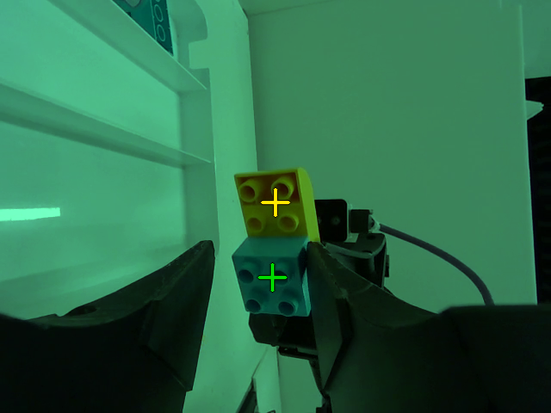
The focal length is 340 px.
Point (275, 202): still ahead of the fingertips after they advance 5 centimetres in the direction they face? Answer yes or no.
no
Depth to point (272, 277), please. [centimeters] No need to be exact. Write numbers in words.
fifteen centimetres
